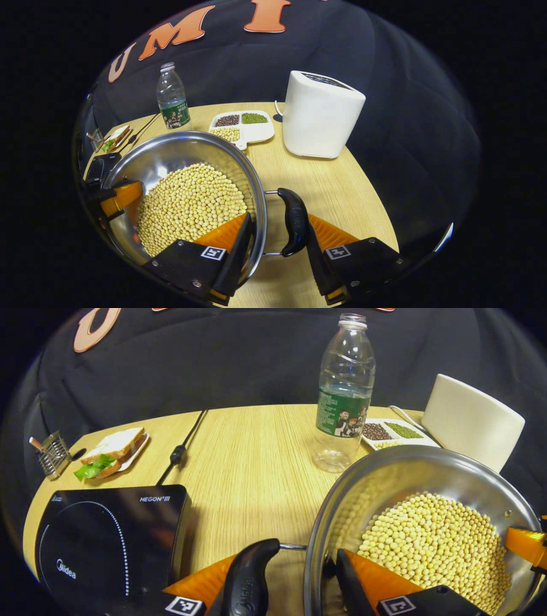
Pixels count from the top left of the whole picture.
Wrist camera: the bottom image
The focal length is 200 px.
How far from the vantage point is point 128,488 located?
0.167 m

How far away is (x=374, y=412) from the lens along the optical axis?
0.436 metres

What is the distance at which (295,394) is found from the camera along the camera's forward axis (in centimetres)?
46.9

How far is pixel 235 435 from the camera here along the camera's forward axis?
0.352 m

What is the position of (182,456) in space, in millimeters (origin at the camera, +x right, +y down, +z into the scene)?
(-138, -10, 274)

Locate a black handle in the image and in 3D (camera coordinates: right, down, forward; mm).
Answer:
[250, 597], at (-13, 73, 71)

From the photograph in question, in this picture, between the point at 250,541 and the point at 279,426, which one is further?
the point at 279,426

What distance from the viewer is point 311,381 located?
43.9cm

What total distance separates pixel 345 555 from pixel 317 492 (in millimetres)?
118

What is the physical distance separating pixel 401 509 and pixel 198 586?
0.682 feet

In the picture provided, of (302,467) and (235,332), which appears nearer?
(302,467)

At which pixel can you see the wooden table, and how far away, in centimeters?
[253,451], 30.6 centimeters

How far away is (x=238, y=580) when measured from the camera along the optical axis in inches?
3.25

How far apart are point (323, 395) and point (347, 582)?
7.85 inches

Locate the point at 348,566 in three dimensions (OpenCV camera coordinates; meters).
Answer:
(0.047, 0.076, 0.101)

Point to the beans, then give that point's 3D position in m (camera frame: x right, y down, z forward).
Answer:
(436, 542), at (0.166, 0.093, 0.128)

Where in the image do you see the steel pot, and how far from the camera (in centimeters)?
(418,463), 16.2 centimeters

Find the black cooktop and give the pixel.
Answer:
[112, 535]

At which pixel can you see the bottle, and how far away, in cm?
(343, 395), 18.4 cm

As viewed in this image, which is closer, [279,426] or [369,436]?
[369,436]

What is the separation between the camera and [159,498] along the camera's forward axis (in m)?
0.158

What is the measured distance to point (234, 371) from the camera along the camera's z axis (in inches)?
16.39

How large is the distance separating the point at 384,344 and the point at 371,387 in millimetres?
344
